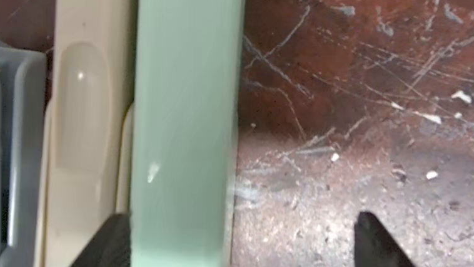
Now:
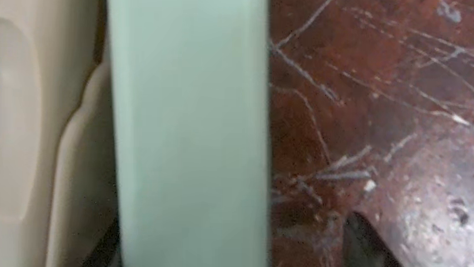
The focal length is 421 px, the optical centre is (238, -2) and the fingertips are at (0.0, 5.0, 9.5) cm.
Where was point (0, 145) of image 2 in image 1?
[85, 128]
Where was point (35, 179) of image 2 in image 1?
[108, 152]
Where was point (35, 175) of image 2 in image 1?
[107, 149]
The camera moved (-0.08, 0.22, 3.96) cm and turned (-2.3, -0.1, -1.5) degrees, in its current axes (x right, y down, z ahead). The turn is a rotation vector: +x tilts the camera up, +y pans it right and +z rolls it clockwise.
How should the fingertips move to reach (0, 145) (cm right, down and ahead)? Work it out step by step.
In image 1: (85, 128)
Lens distortion: small
Corrected for the turn = (85, 128) rotated by (2.3, 0.1, 1.5) degrees = (84, 106)
Parallax in x = 84 - 0 = 84 px
Pixels from centre = 84 - 238 = -154 px
Depth = (focal length · move right - pixels from centre · move ahead) / parallax = (421 · (-0.08) - (-154) · 3.96) / 84 = (-33.68 - (-609.84)) / 84 = 576.16 / 84 = 6.9 cm
Right of the camera ≈ -3.9 cm
Down from the camera ≈ 2.2 cm
From the fingertips = (right, down, depth) - fingertips = (-3.9, 2.2, 6.9) - (0.0, 5.0, 9.5) = (-3.9, -2.8, -2.6) cm
Would closing now pinch that exact spot? no
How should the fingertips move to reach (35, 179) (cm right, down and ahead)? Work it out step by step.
In image 1: (108, 152)
Lens distortion: small
Corrected for the turn = (108, 152) rotated by (2.3, 0.1, 1.5) degrees = (107, 130)
Parallax in x = 107 - 35 = 72 px
Pixels from centre = 107 - 238 = -131 px
Depth = (focal length · move right - pixels from centre · move ahead) / parallax = (421 · (-0.08) - (-131) · 3.96) / 72 = (-33.68 - (-518.76)) / 72 = 485.08 / 72 = 6.7 cm
Right of the camera ≈ -3.3 cm
Down from the camera ≈ 2.7 cm
From the fingertips = (right, down, depth) - fingertips = (-3.3, 2.7, 6.7) - (0.0, 5.0, 9.5) = (-3.3, -2.3, -2.8) cm
Would closing now pinch that exact spot? no
